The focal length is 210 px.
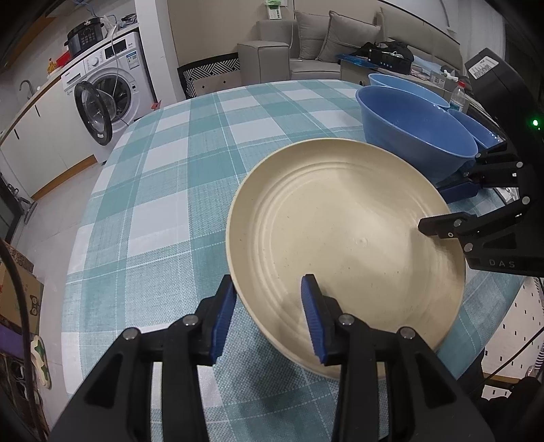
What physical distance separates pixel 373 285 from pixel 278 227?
0.09 m

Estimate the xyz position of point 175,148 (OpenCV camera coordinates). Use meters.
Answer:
(-0.156, -0.128, 0.301)

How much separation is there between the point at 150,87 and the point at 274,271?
1455mm

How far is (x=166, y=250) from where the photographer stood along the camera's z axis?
0.18 metres

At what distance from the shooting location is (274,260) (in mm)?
150

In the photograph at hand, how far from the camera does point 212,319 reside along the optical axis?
0.258 ft

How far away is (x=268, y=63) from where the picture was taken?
888mm

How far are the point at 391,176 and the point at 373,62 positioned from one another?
0.90m

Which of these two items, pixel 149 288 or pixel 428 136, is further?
pixel 428 136

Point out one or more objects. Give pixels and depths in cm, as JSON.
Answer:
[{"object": "checked tablecloth", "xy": [170, 170], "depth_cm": 26.2}]

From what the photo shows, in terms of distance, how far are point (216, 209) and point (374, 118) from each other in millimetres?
186

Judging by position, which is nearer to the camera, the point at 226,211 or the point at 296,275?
the point at 296,275

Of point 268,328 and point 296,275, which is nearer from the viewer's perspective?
point 268,328

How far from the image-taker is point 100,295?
153 mm

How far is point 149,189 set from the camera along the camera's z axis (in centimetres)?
24.2

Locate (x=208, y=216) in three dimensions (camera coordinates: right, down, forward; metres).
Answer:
(-0.064, -0.009, 0.206)

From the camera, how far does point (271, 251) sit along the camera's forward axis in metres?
0.15

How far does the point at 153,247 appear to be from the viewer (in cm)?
18.6
